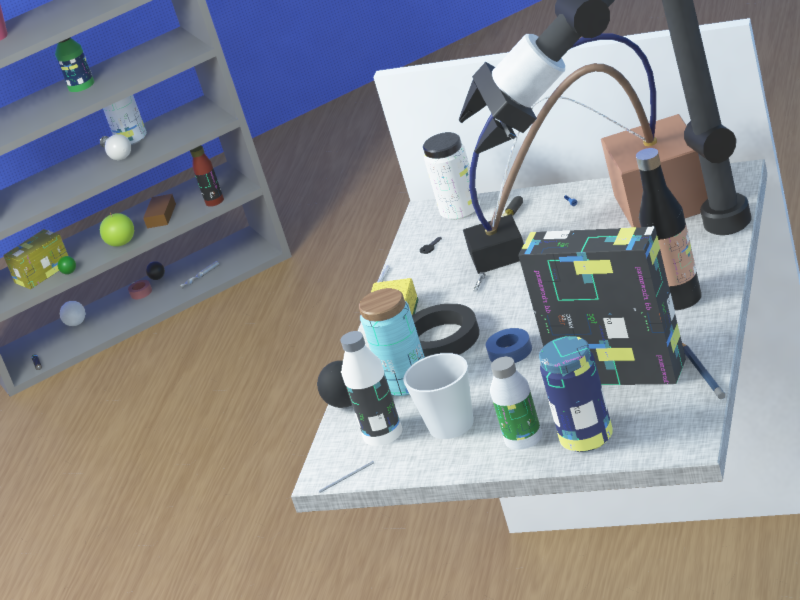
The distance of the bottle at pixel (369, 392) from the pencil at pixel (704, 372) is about 0.43 m.
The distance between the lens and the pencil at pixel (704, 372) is 2.77 m.
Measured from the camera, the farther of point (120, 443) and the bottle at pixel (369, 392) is point (120, 443).
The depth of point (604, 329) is 2.77 m.
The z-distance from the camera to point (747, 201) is 3.06 m.
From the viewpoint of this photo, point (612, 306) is 2.74 m away.
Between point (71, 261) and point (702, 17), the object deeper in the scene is point (702, 17).
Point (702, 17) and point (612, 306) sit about 2.72 m from each other.
